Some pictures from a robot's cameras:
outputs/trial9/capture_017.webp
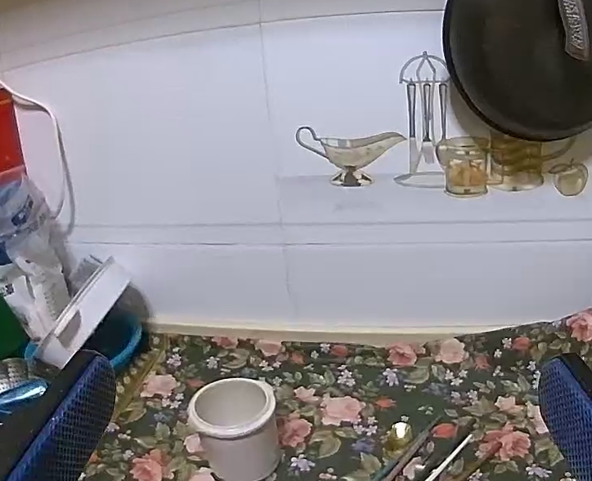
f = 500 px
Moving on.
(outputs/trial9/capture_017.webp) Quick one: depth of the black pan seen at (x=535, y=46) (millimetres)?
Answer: Around 451 mm.
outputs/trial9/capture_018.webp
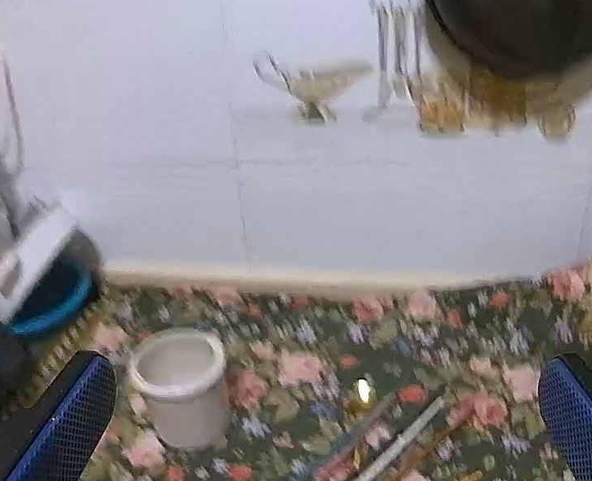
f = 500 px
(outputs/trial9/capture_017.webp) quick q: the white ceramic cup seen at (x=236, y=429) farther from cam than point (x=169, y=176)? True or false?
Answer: False
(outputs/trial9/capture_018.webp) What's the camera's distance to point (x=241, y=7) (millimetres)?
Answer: Somewhere near 521 mm.
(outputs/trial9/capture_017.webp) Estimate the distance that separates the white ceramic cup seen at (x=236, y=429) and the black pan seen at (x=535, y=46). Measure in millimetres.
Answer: Approximately 494 mm.
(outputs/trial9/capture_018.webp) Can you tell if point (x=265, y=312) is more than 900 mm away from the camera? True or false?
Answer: False
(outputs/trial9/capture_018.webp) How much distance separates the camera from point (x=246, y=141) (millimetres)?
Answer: It's roughly 601 mm from the lens.
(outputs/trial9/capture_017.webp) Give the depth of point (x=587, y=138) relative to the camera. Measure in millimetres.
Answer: 544 mm or so.
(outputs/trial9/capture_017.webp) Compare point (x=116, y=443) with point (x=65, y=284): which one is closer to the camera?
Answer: Going with point (x=116, y=443).
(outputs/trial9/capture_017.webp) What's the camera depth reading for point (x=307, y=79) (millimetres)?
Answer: It's about 595 mm away.
